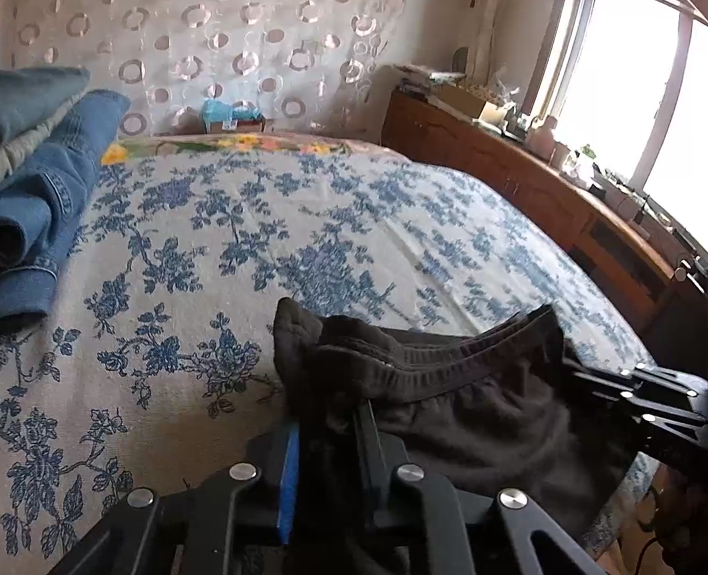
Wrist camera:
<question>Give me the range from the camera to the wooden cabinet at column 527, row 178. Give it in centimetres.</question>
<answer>129.7</answer>
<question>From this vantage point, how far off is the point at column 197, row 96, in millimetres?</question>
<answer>1501</answer>
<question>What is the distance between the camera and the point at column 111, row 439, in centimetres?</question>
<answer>10.2</answer>
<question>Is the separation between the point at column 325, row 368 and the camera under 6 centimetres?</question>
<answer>no</answer>
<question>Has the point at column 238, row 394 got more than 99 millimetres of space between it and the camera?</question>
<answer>yes</answer>
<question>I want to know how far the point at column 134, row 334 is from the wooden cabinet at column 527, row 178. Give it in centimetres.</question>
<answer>153.5</answer>
